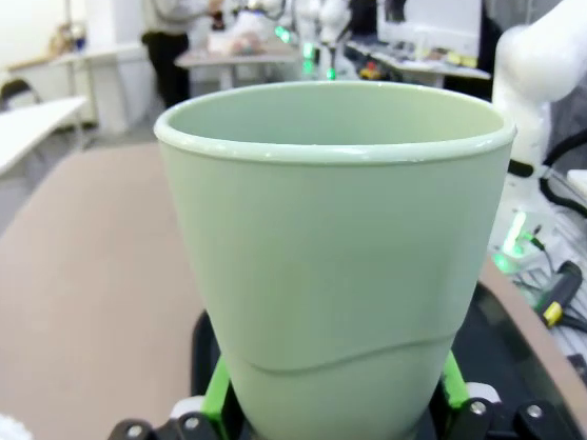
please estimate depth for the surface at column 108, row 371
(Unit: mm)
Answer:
260 millimeters
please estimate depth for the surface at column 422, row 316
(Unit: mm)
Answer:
76 millimeters
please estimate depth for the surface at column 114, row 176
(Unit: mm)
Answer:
548 millimeters
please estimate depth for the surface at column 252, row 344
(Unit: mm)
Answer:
84 millimeters
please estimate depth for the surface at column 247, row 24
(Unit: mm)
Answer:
1709 millimeters
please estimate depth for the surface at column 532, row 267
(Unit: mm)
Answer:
575 millimeters
